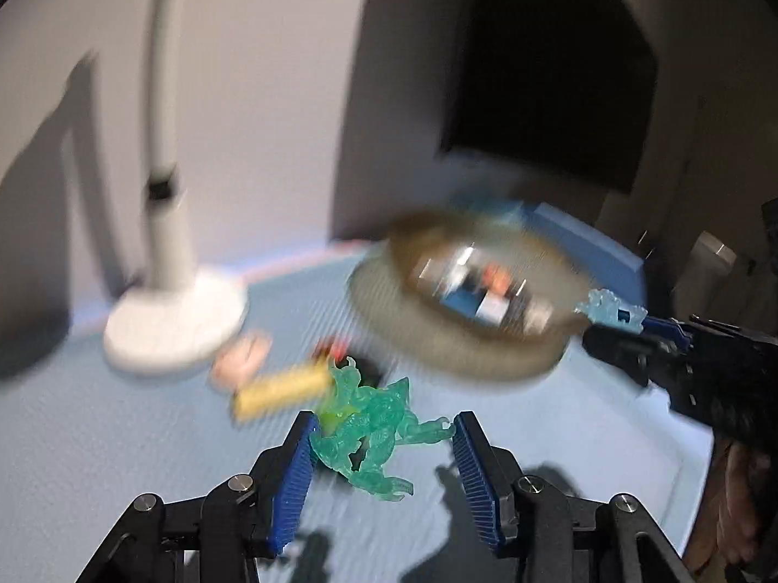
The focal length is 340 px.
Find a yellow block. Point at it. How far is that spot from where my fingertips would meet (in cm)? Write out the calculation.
Where the fingertips would meet: at (382, 421), depth ≈ 13.1 cm
Yellow block: at (281, 389), depth ≈ 24.5 cm
Ahead = object depth − fingertip depth = 24.5 − 13.1 = 11.4 cm
Right of the fingertips ≈ -7.7 cm
Down from the fingertips ≈ 0.8 cm
Distance = √(ahead² + right² + down²) = √(11.4² + (-7.7)² + 0.8²) = 13.8 cm
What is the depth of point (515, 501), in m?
0.073
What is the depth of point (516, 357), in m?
0.329
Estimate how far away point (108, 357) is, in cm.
24.3
